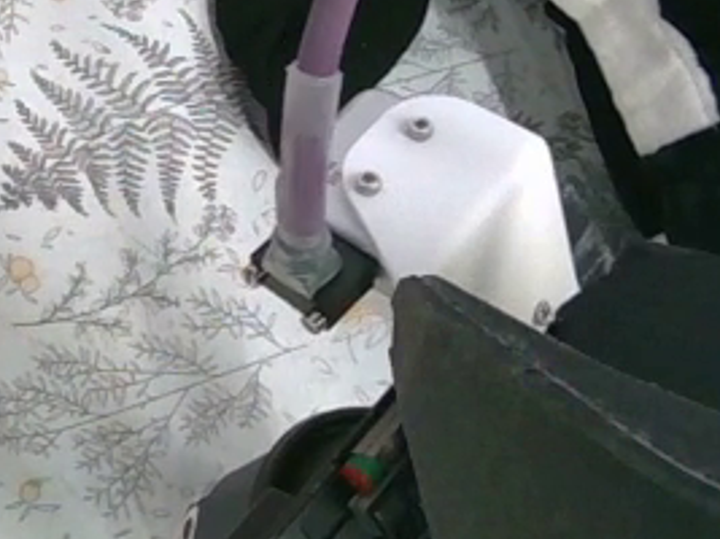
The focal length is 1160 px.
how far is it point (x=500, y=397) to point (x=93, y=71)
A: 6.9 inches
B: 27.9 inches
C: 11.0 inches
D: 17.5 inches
D
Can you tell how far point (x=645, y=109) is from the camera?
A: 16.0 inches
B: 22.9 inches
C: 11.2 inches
B
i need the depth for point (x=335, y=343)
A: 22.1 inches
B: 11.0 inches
A
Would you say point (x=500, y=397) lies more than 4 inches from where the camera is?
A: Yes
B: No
A
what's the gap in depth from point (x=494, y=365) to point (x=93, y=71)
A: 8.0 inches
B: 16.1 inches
B
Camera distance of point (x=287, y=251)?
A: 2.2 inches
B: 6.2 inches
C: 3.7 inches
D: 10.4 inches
D
